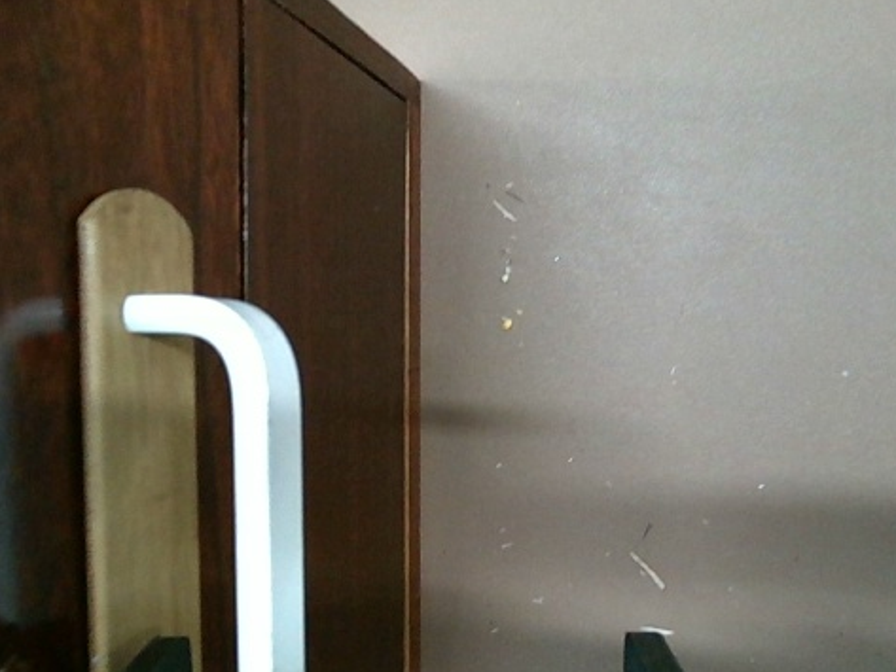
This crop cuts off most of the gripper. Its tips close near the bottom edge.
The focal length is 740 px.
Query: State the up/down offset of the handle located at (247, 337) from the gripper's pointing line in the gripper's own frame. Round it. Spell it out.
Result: up seven centimetres
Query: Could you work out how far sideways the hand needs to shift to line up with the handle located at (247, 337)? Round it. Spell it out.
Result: left three centimetres
